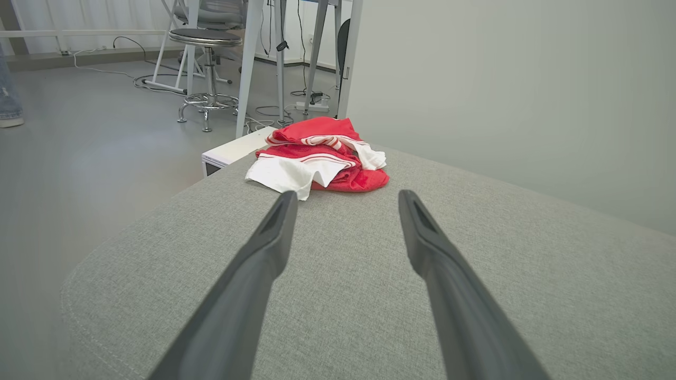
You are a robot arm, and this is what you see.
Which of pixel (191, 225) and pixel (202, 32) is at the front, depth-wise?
Pixel (191, 225) is closer to the camera.
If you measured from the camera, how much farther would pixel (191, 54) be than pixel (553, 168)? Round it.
I'd say 96 centimetres.
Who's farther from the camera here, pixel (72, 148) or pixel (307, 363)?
My answer is pixel (72, 148).
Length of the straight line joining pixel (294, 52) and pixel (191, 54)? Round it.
Roughly 182 centimetres in a straight line.
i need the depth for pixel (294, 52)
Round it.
The camera is 318 centimetres from pixel (294, 52).
